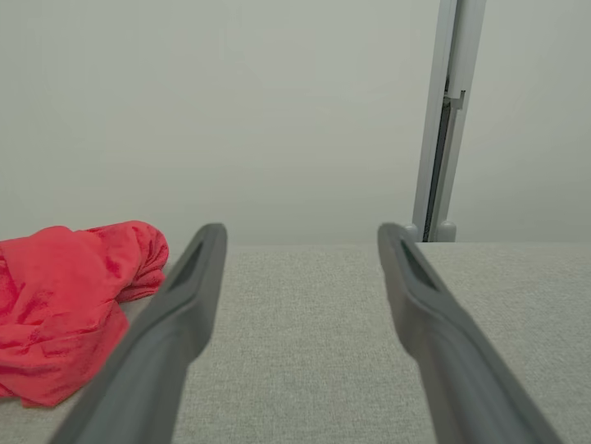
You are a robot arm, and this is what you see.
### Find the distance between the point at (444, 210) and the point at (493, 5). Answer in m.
0.385 m

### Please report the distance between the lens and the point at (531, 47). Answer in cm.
67.5 cm

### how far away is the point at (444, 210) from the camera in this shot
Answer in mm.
812 mm

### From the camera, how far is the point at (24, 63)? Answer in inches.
25.9 in

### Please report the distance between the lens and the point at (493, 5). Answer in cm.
64.7 cm

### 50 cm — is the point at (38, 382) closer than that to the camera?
yep

